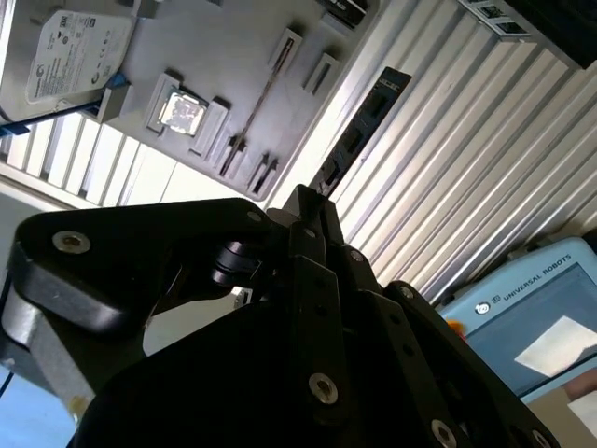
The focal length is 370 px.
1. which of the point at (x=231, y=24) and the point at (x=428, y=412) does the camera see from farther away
The point at (x=231, y=24)
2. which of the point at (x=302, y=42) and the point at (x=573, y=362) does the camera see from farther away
The point at (x=573, y=362)
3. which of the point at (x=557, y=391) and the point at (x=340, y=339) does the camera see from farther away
The point at (x=557, y=391)
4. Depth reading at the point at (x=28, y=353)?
~2.9 inches
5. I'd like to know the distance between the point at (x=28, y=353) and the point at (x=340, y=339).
~2.5 inches
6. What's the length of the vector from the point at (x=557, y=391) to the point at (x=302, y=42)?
~22.6 inches
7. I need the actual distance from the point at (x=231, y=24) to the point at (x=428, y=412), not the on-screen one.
~12.9 inches
